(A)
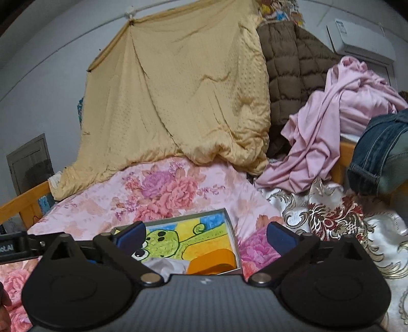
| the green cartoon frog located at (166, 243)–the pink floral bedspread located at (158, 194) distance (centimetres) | 25.5 |
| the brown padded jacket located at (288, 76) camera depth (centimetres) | 59.9 |
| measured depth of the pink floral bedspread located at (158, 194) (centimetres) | 69.0 |
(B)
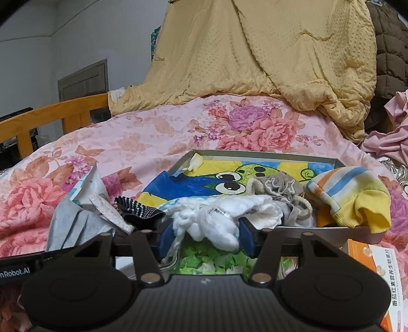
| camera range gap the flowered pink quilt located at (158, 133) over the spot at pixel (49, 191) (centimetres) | 28.7 |
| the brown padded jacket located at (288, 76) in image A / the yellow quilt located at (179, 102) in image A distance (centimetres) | 56.0 |
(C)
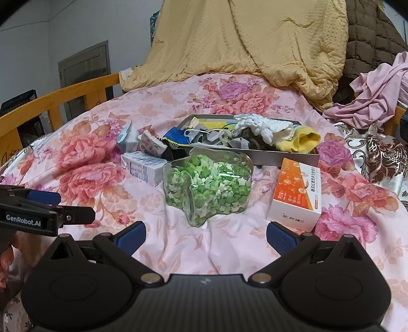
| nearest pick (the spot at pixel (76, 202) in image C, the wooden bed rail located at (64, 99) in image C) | spot at pixel (76, 202) in image C |
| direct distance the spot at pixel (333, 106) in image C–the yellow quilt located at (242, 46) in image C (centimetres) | 56.6 |
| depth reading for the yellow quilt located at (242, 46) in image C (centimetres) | 80.6 |
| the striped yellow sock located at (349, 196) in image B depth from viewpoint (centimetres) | 17.7 |
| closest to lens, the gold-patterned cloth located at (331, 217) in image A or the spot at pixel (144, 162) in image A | gold-patterned cloth located at (331, 217) in image A |
